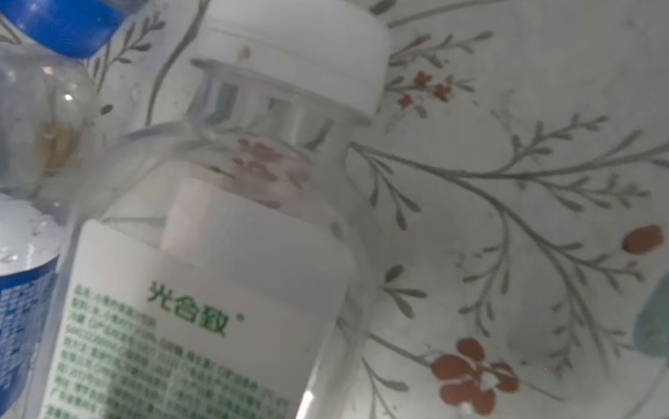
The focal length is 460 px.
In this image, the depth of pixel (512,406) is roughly 0.120 metres.
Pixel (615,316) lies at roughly 0.114 metres from the camera.
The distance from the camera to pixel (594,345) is 0.115 metres.
